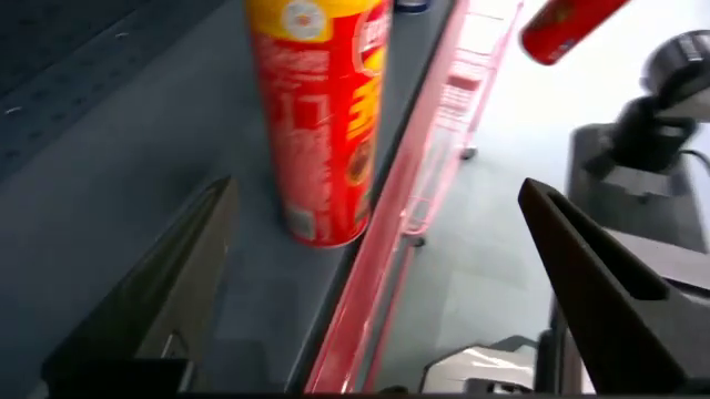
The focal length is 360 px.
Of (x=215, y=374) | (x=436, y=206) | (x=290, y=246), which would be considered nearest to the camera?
(x=215, y=374)

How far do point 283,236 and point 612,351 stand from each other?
22.8 cm

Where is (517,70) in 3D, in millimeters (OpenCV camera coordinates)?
(895, -756, 1986)

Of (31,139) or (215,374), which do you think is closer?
(215,374)

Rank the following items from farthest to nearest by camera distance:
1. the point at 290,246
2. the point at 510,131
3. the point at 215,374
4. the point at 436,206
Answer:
the point at 510,131, the point at 436,206, the point at 290,246, the point at 215,374

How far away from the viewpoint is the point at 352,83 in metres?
0.173

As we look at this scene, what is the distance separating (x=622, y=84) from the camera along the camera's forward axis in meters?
1.929

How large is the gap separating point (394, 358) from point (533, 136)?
1.244m

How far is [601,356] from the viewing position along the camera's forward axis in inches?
3.37

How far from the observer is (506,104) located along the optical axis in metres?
1.825

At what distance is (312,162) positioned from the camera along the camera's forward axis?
21.1 cm

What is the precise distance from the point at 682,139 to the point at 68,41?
0.682m

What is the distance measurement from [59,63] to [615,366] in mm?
437

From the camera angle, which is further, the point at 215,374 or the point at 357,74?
the point at 215,374

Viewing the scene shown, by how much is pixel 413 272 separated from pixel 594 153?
0.829 metres

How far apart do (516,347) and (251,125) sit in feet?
3.021

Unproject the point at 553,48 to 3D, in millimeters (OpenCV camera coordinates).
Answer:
(252, -203, 458)

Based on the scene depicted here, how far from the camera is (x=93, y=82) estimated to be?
14.07 inches

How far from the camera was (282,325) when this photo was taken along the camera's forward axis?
9.35 inches

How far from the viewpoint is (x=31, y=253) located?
0.887 ft

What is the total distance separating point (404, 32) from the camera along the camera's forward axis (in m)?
0.468

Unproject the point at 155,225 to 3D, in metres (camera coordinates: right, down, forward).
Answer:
(-0.158, 0.015, 0.286)

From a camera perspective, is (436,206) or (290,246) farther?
(436,206)
